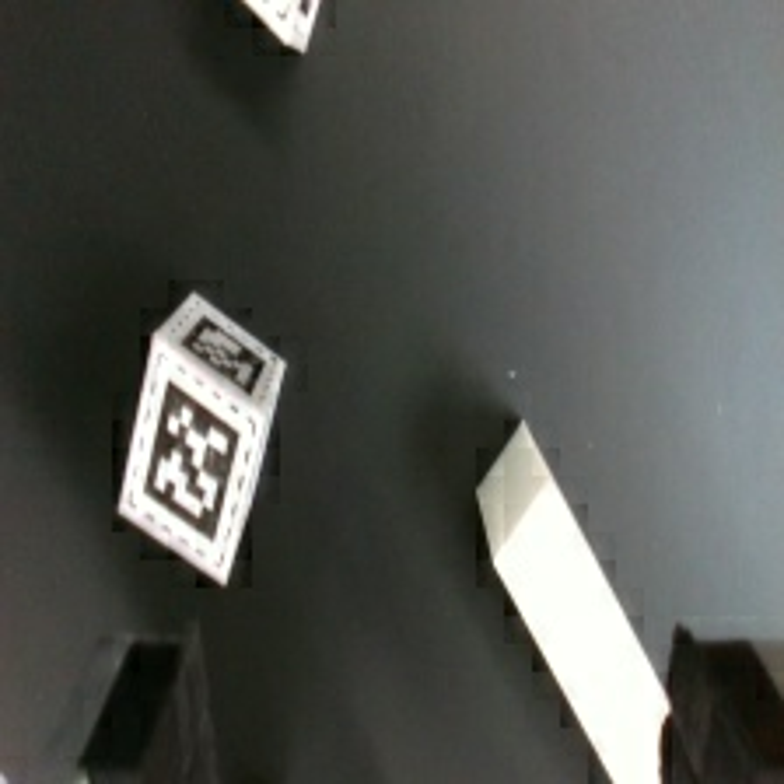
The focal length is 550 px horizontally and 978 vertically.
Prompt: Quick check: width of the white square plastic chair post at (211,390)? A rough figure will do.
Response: 0.03 m

